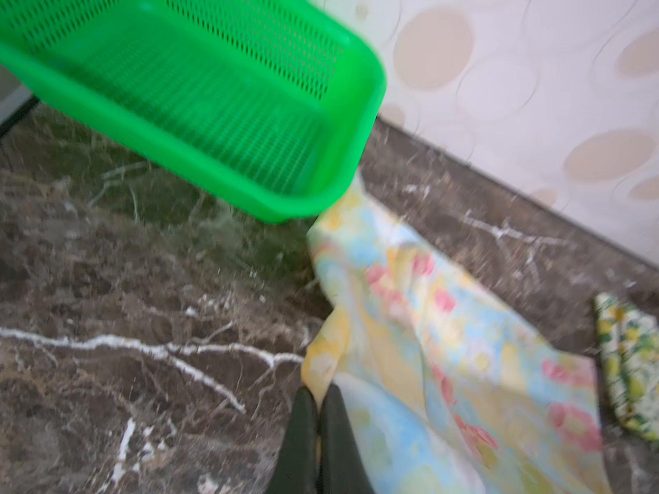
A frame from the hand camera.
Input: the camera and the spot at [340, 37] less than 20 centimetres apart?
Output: nope
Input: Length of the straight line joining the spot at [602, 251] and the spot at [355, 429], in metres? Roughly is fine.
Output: 0.66
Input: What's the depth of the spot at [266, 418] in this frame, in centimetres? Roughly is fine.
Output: 25
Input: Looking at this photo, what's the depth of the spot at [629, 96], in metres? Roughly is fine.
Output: 0.39
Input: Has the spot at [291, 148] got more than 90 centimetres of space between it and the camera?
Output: nope
